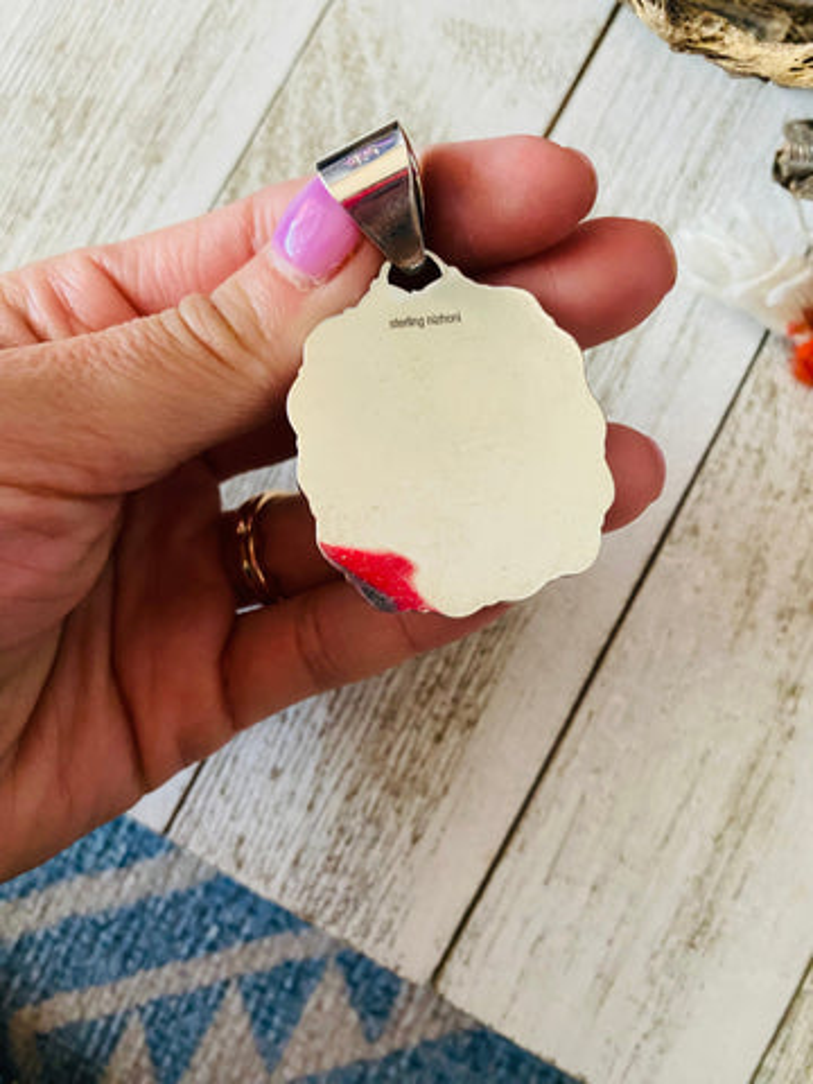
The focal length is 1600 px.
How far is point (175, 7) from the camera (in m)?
0.288
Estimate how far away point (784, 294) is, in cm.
27.1
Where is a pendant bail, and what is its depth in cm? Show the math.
Location: (382, 193)
Endpoints: (357, 141), (414, 272)
Size in the image = √((414 - 357)² + (272 - 141)²) = 143 px
Real size ≈ 1.9 cm
Distance from the camera = focal length × real size / size in the image = 1600 × 1.9 / 143 = 21.3 cm
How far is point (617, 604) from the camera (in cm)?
27.6
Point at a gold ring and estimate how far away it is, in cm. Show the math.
Location: (249, 554)
Endpoints: (254, 497), (256, 604)
Size in the image = √((256 - 254)² + (604 - 497)²) = 107 px
Real size ≈ 1.8 cm
Distance from the camera = focal length × real size / size in the image = 1600 × 1.8 / 107 = 26.9 cm
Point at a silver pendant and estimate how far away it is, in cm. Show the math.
Location: (443, 418)
Endpoints: (362, 143), (497, 599)
Size in the image = √((497 - 362)² + (599 - 143)²) = 476 px
Real size ≈ 6.5 cm
Distance from the camera = focal length × real size / size in the image = 1600 × 6.5 / 476 = 21.8 cm
